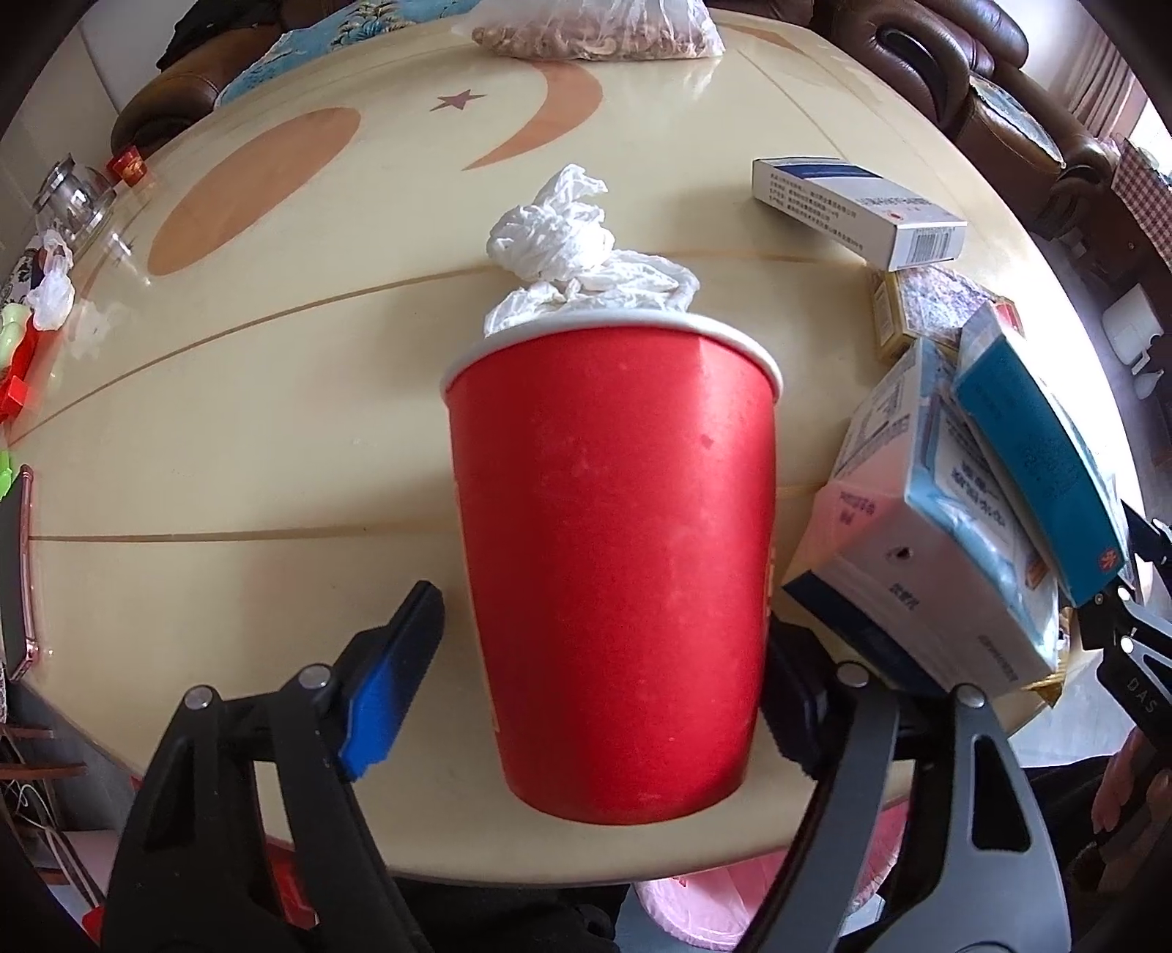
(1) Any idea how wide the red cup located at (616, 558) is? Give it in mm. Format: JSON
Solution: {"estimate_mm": 58}
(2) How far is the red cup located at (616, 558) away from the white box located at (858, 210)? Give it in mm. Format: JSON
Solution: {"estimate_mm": 157}
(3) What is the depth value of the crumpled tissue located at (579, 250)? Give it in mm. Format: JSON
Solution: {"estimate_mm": 125}
